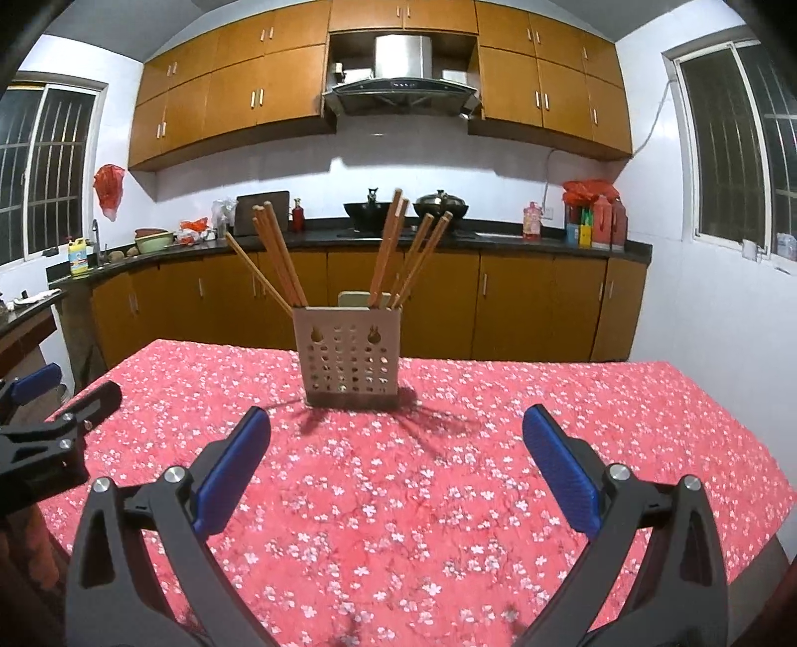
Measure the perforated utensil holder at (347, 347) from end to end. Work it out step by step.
Real span ≈ 12.5 cm
Endpoints: (299, 357), (398, 359)
Apparent span = √((398 - 299)² + (359 - 357)²) = 99 px
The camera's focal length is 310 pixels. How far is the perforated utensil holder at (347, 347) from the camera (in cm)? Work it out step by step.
Depth = focal length × real span / apparent span = 310 × 12.5 / 99 = 39.1 cm
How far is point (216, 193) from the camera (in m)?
1.846
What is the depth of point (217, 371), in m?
0.468
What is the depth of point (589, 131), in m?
1.351
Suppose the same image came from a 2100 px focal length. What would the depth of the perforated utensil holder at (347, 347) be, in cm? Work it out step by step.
Depth = focal length × real span / apparent span = 2100 × 12.5 / 99 = 265.2 cm
